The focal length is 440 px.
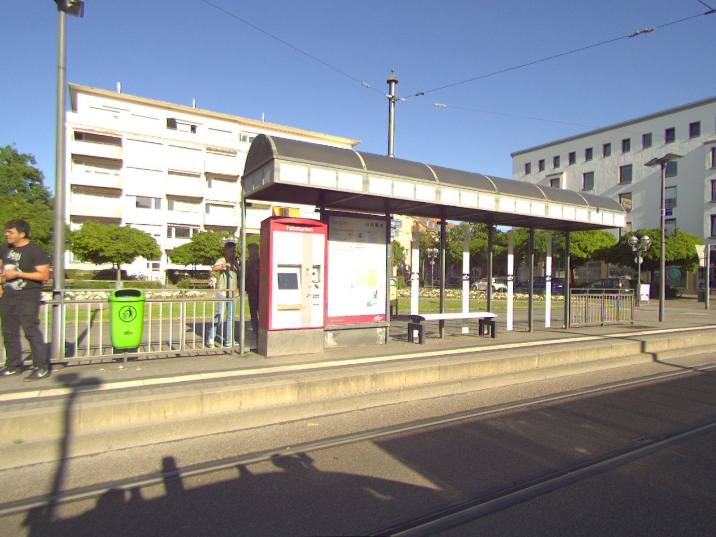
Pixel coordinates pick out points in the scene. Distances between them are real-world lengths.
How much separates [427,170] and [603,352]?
4.46 meters

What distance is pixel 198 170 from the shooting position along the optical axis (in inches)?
1904

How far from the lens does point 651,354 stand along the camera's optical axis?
8.24 metres

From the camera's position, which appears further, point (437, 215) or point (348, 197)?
point (437, 215)

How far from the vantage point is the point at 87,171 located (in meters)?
41.7

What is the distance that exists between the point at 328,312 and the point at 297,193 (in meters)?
1.90

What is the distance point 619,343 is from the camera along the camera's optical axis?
26.4 ft

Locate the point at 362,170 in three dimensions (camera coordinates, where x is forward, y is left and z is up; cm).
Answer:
(607, -6, 129)

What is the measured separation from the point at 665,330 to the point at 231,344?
8860mm

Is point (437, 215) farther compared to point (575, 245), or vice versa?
point (575, 245)

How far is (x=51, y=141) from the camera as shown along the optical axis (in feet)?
17.5

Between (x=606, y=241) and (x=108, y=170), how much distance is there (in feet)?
160

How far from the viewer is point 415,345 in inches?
281

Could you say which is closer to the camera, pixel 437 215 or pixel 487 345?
pixel 487 345

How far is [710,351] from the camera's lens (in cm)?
903

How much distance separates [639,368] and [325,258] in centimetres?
544

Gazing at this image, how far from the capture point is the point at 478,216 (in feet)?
30.0

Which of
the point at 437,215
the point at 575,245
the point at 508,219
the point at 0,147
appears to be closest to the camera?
the point at 437,215

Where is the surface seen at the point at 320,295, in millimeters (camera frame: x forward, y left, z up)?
(6626, 564, -388)

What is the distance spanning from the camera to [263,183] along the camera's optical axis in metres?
5.63

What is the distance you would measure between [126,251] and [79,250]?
9.69ft

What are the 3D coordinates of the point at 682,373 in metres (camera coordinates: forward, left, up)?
(6.90, -5.08, -1.58)

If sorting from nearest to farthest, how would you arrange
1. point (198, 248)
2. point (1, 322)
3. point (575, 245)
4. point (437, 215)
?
point (1, 322) → point (437, 215) → point (198, 248) → point (575, 245)
